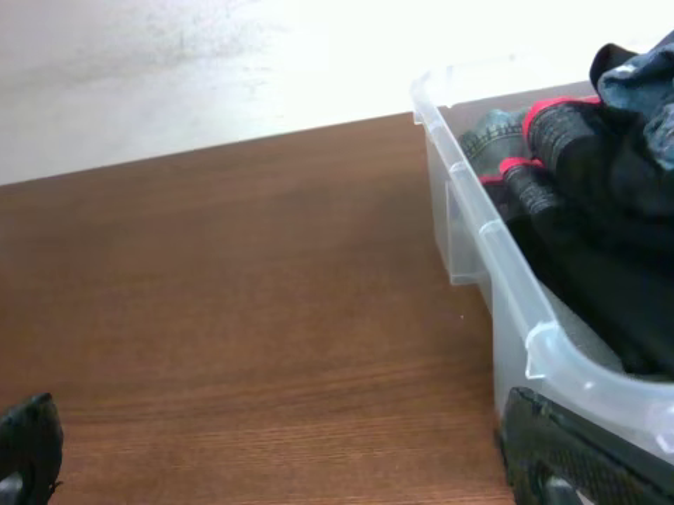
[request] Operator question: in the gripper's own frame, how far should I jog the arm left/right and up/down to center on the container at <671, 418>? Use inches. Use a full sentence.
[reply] The in-plane displacement from the gripper axis to the container at <671, 418> amounts to 4.1 inches right and 0.8 inches down.
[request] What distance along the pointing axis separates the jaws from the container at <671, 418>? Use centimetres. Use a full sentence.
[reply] The fingertips would draw even with the container at <671, 418> after a forward move of 1.9 centimetres.
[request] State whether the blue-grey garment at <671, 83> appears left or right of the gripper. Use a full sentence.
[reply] Relative to the end effector, the blue-grey garment at <671, 83> falls on the right.
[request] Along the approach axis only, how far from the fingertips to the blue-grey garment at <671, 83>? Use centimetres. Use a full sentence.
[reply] The forward offset of the blue-grey garment at <671, 83> from the gripper's fingertips along the gripper's axis is 16.1 centimetres.
